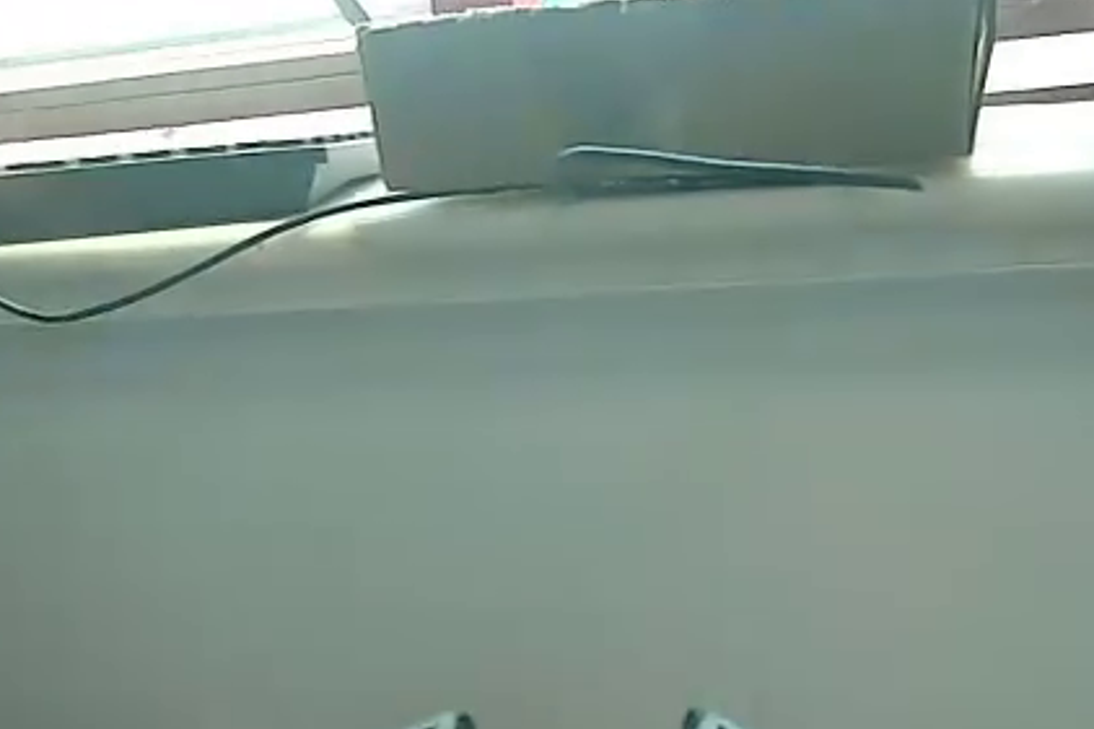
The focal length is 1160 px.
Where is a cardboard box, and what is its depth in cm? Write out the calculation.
Location: (859, 71)
Opposite edges: (377, 125), (990, 56)
Size in the image = √((990 − 377)² + (125 − 56)²) = 617 px
Real size ≈ 17.8 cm
Distance = focal length × real size / size in the image = 1160 × 17.8 / 617 = 33.5 cm
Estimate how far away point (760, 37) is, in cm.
31.7
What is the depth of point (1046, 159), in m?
0.318
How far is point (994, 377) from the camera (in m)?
0.366
